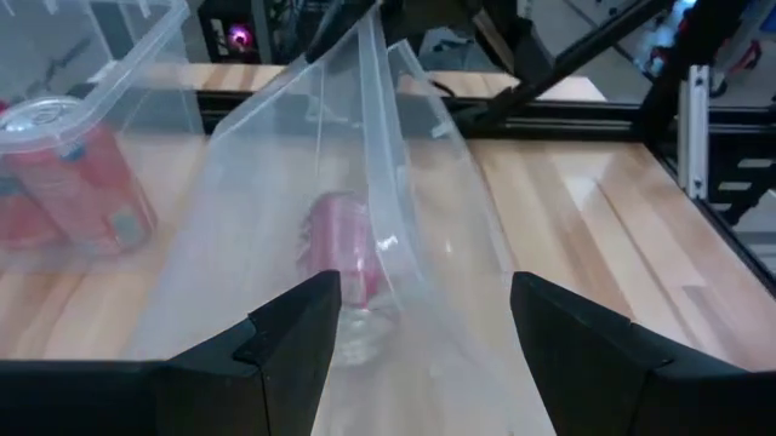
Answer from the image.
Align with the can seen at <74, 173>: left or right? left
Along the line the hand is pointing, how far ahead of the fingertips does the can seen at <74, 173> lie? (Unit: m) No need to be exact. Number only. 0.17
